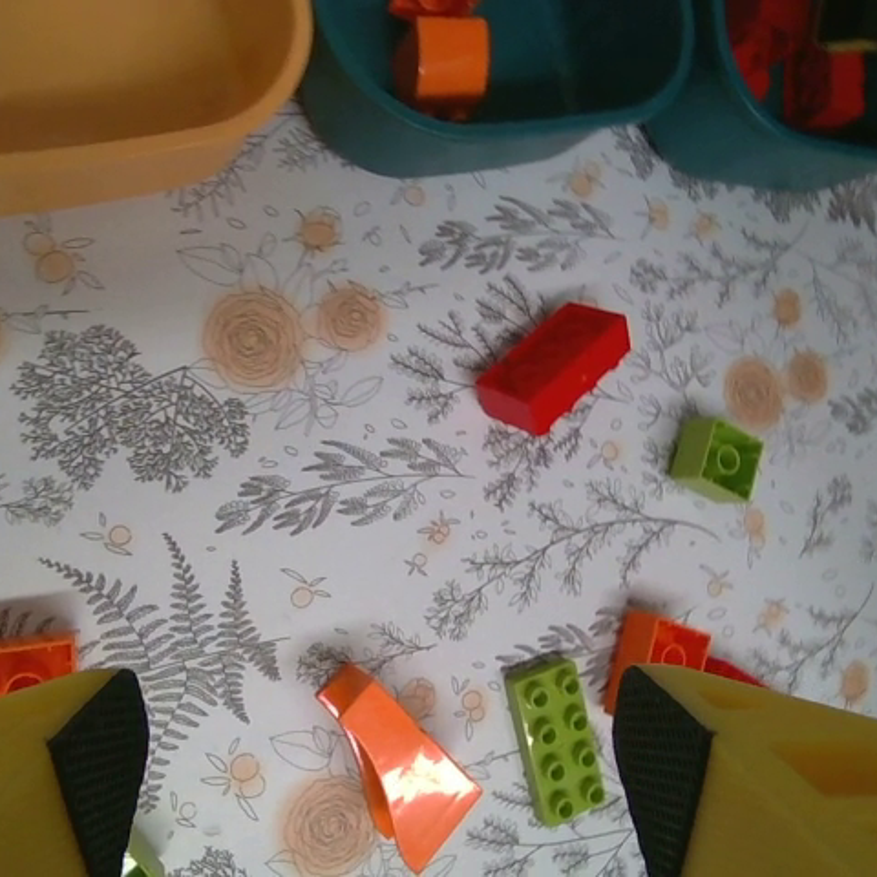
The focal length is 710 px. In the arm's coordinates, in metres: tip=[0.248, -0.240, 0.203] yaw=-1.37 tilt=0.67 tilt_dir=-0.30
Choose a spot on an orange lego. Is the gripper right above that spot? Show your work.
Orange lego: pixel (419, 793)
Spot straight below the gripper: (200, 590)
Offset right in the image ~ 0.076 m
Offset up in the image ~ -0.074 m
Image right, in the arm's axes = (cos(yaw), sin(yaw)) = (cos(-1.37), sin(-1.37)) = (0.199, -0.980)
Image up, in the arm's axes = (-sin(yaw), cos(yaw)) = (0.980, 0.199)
Move = offset right * image right + offset up * image up = 0.076 * (0.199, -0.980) + (-0.074) * (0.980, 0.199) = (-0.057, -0.089) m
Goal = tip + move = (0.248, -0.240) + (-0.057, -0.089) = (0.191, -0.329) m
Length of the move = sqrt((-0.057)**2 + (-0.089)**2) = 0.106 m
Lined up (within 0.02 m)? 0.106 >= 0.02, so no
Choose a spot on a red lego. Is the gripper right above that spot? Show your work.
Red lego: pixel (561, 360)
Spot straight below the gripper: (200, 590)
Offset right in the image ~ 0.141 m
Offset up in the image ~ 0.090 m
Image right, in the arm's axes = (cos(yaw), sin(yaw)) = (cos(-1.37), sin(-1.37)) = (0.199, -0.980)
Image up, in the arm's axes = (-sin(yaw), cos(yaw)) = (0.980, 0.199)
Move = offset right * image right + offset up * image up = 0.141 * (0.199, -0.980) + 0.090 * (0.980, 0.199) = (0.116, -0.120) m
Goal = tip + move = (0.248, -0.240) + (0.116, -0.120) = (0.364, -0.360) m
Length of the move = sqrt(0.116**2 + (-0.120)**2) = 0.167 m
Lined up (within 0.02 m)? 0.167 >= 0.02, so no
